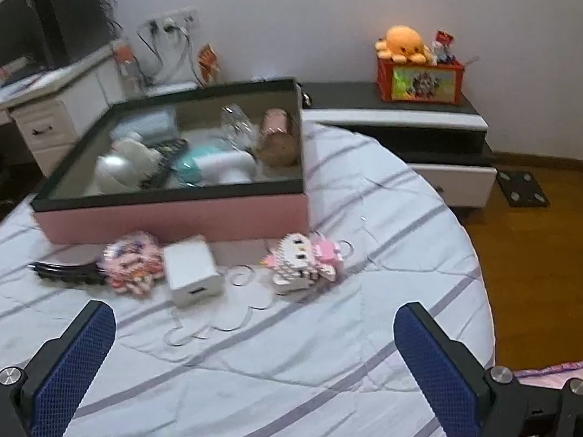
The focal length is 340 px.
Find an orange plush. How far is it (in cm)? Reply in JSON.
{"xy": [401, 46], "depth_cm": 98.7}
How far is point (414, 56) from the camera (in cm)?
98.6
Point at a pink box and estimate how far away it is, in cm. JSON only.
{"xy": [269, 207], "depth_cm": 26.3}
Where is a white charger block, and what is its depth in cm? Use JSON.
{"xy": [193, 278], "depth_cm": 24.0}
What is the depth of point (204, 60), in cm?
125.3
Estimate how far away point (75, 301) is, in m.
0.26
